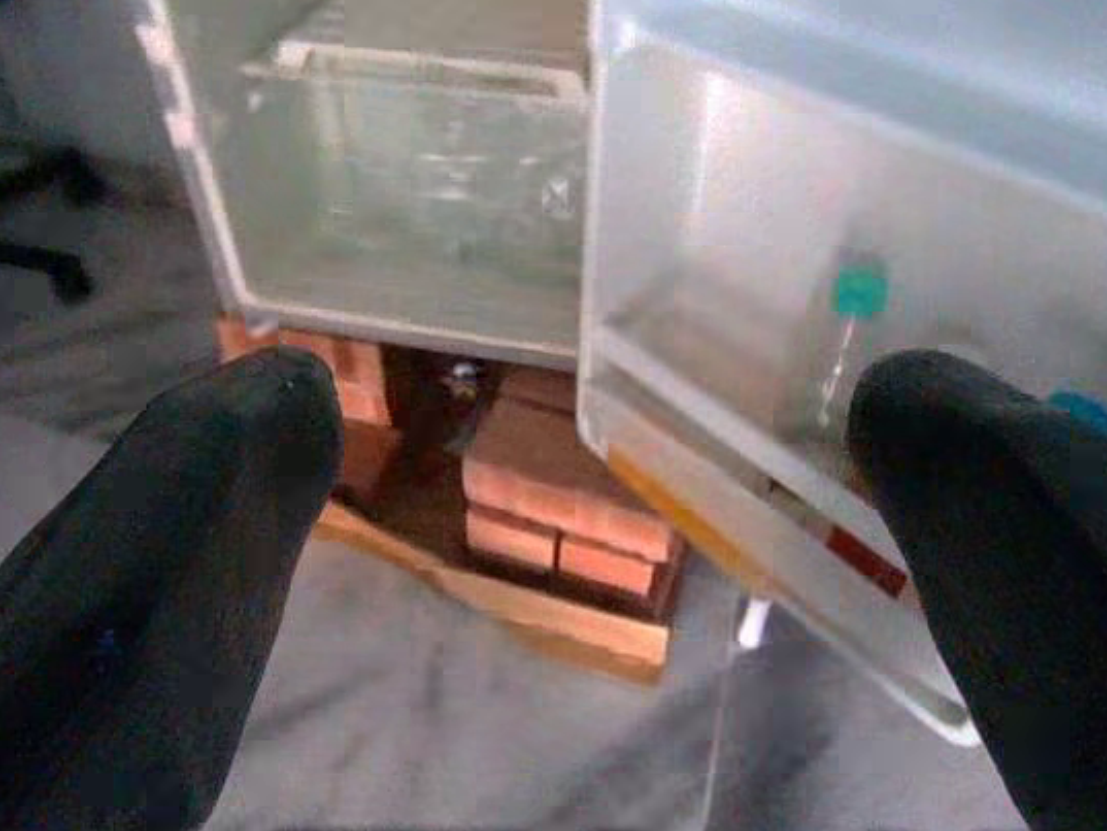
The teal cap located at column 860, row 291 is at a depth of 46.5 centimetres.
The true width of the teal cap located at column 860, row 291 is 2.8 centimetres.
